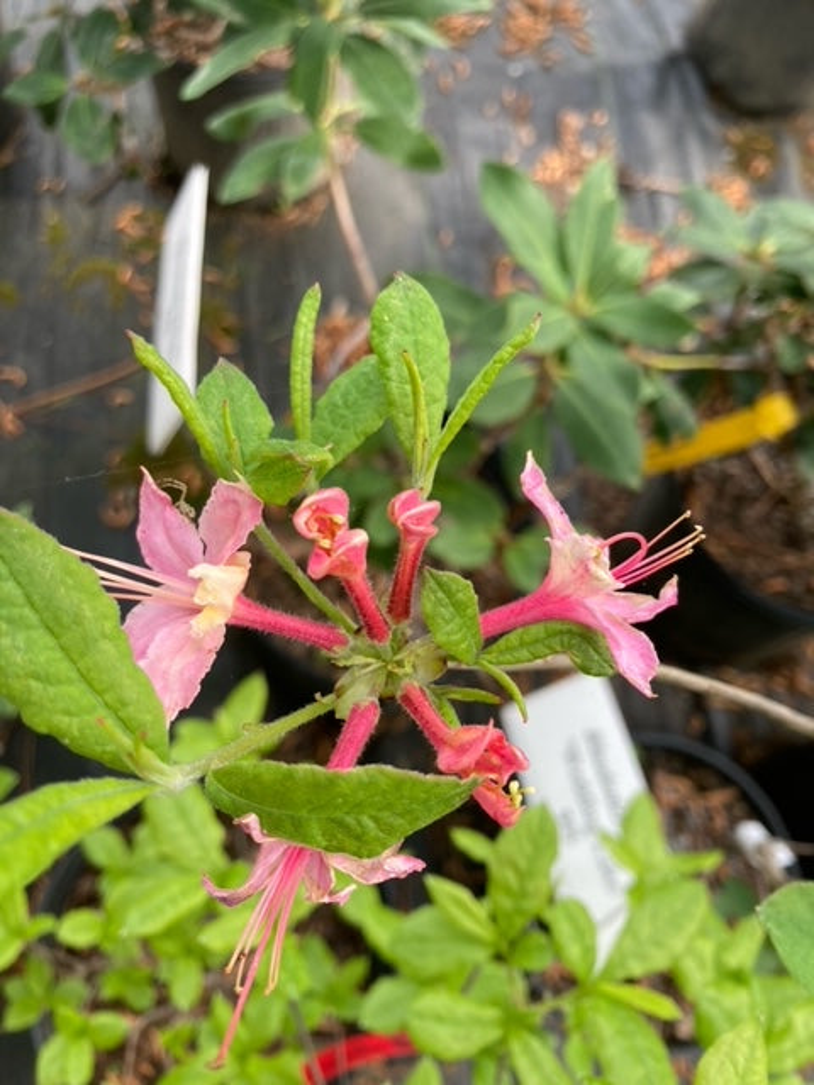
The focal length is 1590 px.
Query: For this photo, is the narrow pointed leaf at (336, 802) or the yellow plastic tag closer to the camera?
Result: narrow pointed leaf
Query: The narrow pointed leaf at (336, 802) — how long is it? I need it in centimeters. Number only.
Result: 4.3
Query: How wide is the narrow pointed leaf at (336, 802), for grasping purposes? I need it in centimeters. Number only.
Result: 1.4
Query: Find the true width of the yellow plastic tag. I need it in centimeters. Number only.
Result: 1.3
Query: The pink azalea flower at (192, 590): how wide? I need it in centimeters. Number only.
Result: 4.4
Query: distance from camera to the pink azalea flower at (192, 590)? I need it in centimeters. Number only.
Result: 32.5
